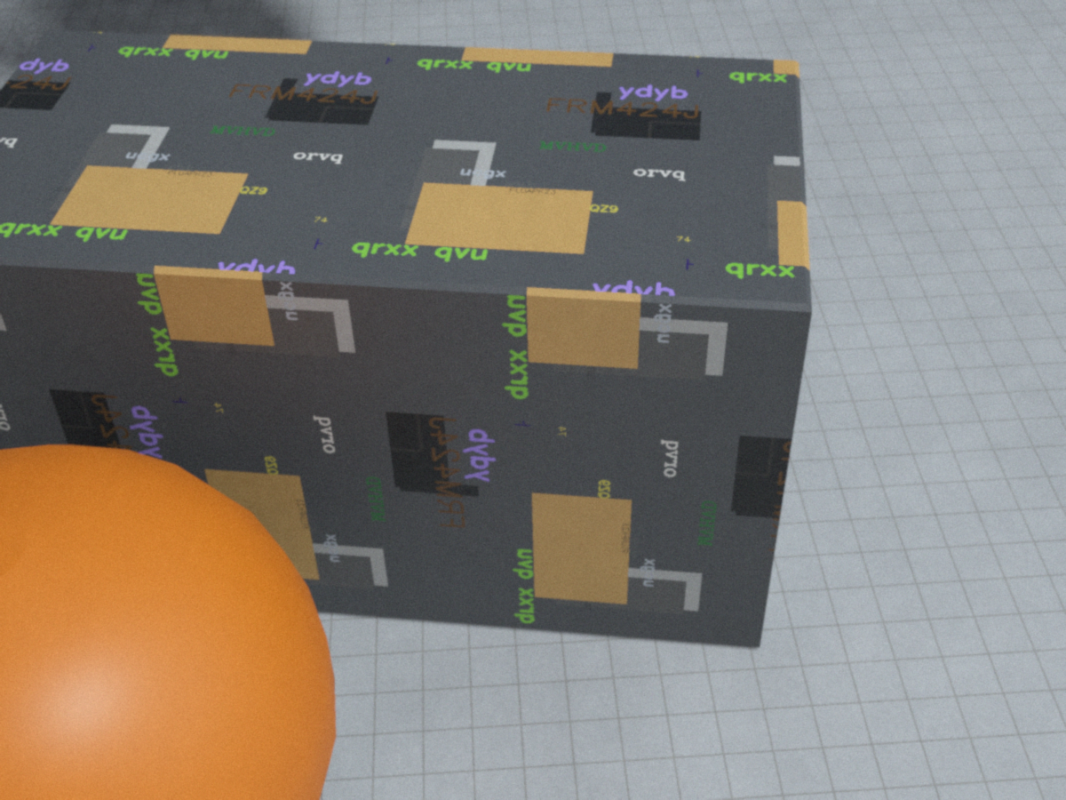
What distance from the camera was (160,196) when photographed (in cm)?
20.5

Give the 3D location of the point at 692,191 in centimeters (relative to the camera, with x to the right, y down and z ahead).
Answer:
(2.4, -3.1, 20.4)

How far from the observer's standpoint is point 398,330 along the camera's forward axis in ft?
0.639

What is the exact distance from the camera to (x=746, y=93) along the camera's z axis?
0.224m

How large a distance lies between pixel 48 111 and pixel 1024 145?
0.241 metres

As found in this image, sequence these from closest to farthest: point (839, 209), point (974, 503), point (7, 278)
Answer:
point (7, 278)
point (974, 503)
point (839, 209)

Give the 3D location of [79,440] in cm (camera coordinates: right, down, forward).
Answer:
(-7.3, 0.6, 21.8)

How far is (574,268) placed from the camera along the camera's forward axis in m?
0.191

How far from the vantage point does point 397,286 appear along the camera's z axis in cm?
18.9

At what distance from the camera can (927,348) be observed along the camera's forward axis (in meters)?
0.292

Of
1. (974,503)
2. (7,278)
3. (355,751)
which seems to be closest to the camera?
(7,278)

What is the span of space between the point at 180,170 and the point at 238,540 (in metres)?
0.065

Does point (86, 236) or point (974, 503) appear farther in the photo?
point (974, 503)

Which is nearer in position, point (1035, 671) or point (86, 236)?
point (86, 236)

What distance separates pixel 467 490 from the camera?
8.50 inches

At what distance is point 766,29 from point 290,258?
9.59 inches

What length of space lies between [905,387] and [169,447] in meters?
0.151

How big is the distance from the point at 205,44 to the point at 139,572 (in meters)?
0.113

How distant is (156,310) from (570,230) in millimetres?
61

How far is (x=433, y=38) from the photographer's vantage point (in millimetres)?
396

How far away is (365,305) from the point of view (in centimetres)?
19.2

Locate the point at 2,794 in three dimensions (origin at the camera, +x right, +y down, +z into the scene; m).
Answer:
(-0.058, 0.043, 0.149)

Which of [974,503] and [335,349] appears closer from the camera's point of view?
[335,349]
